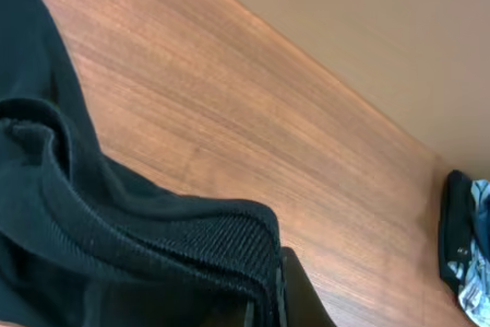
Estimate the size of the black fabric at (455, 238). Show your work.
Real size ≈ 24.4 cm
Endpoints: (452, 290), (459, 171)
Size in the image = √((459 − 452)² + (290 − 171)²) = 119 px
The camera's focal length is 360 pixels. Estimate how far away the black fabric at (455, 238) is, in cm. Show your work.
Depth = focal length × real size / size in the image = 360 × 24.4 / 119 = 73.8 cm
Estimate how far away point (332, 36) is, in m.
0.608
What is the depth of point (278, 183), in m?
0.505
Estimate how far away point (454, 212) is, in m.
0.717
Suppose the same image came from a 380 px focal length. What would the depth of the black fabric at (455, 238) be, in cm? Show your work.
Depth = focal length × real size / size in the image = 380 × 24.4 / 119 = 77.9 cm
